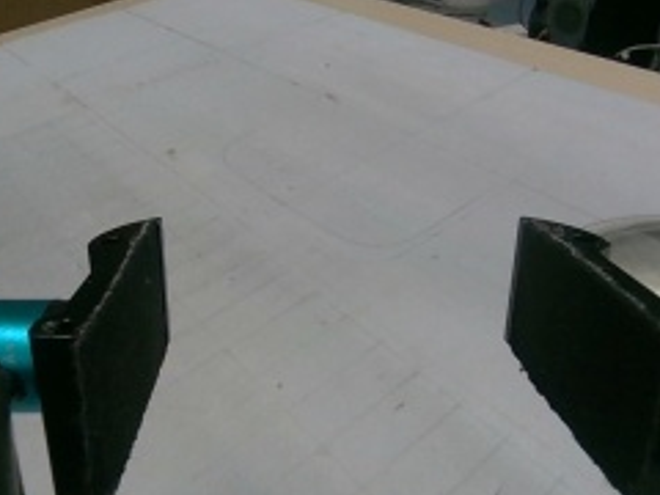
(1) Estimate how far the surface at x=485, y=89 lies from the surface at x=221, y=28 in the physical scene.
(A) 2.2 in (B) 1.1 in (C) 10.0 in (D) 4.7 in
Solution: C
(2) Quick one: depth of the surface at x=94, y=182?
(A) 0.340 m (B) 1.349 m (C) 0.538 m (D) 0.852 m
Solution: A
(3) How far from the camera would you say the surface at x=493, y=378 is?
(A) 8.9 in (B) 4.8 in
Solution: A
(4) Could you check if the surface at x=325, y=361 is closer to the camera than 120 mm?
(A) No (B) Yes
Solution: A
